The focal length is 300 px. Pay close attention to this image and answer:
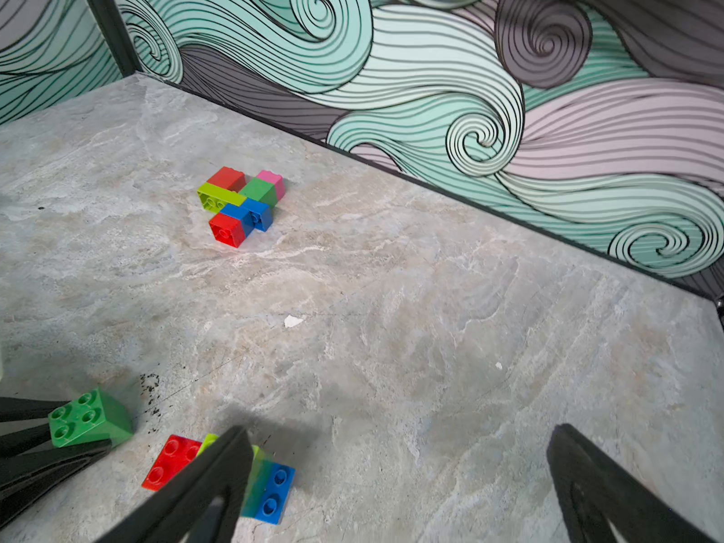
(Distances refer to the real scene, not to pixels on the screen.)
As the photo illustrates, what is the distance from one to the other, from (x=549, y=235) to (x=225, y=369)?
1.803 feet

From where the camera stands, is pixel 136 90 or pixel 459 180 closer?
pixel 459 180

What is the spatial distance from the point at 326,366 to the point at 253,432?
0.09 metres

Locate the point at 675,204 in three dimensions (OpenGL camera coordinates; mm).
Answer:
(479, 96, -415)

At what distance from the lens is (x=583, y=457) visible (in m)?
0.07

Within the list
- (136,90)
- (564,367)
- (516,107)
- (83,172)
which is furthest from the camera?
(136,90)

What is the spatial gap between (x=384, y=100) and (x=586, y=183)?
0.36m

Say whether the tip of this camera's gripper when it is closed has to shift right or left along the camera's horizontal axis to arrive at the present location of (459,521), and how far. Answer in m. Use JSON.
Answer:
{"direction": "right", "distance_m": 0.078}

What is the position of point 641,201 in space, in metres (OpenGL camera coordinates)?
(0.440, 0.103, -0.434)

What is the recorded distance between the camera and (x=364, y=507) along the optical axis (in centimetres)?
27.1

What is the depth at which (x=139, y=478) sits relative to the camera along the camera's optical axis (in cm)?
27.9

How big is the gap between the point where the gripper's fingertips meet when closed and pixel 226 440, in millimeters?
49

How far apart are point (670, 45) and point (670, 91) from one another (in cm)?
5.1

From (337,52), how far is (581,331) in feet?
1.79

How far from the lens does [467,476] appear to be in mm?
287

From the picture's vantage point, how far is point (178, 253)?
416 millimetres

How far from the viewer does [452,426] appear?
0.31 m

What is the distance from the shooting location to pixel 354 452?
0.29 metres

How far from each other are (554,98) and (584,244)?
247mm

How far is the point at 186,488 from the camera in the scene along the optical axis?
0.08m

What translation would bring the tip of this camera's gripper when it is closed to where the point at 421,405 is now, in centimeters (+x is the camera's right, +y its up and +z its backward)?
(5.5, -8.3, -22.7)

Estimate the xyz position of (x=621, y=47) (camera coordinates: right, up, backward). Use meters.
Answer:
(0.327, 0.263, -0.347)

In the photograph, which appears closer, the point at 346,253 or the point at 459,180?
the point at 346,253

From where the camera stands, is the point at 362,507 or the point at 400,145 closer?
the point at 362,507

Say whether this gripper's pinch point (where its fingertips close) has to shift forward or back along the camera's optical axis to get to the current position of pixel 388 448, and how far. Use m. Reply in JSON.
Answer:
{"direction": "forward", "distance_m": 0.203}

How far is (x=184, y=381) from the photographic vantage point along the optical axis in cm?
32.5

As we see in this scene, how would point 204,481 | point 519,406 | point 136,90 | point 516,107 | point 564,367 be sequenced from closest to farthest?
point 204,481, point 519,406, point 564,367, point 516,107, point 136,90
